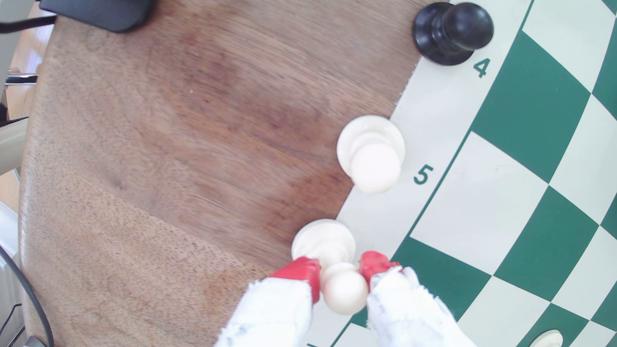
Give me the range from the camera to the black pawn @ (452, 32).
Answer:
0.080 m
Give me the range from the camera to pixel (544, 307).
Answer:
0.132 m
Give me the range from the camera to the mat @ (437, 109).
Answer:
0.111 m
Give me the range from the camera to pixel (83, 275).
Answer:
0.132 m
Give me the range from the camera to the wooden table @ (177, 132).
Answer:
0.116 m
